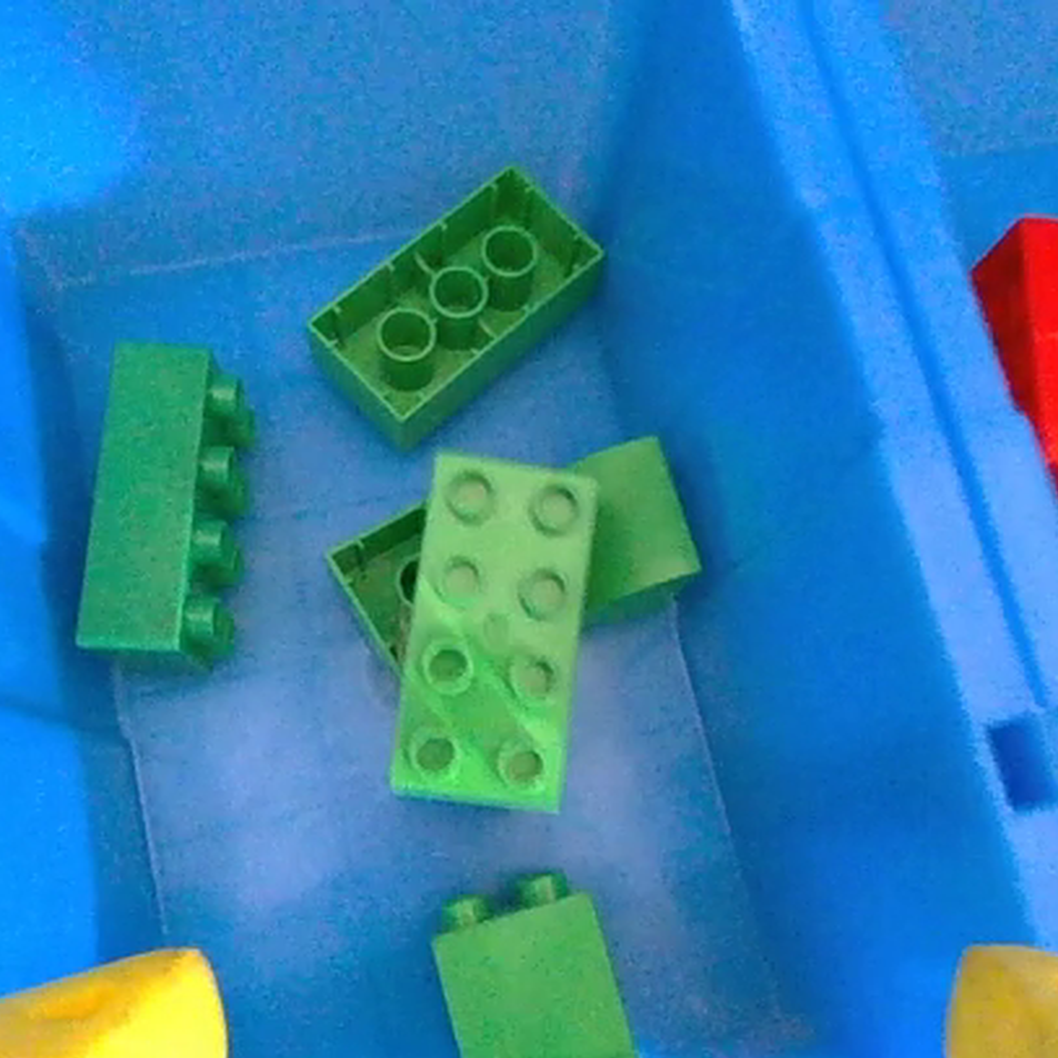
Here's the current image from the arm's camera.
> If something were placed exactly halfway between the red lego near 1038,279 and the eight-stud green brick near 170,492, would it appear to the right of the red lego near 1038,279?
no
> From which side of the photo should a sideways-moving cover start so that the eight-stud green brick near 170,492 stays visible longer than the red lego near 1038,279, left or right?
right
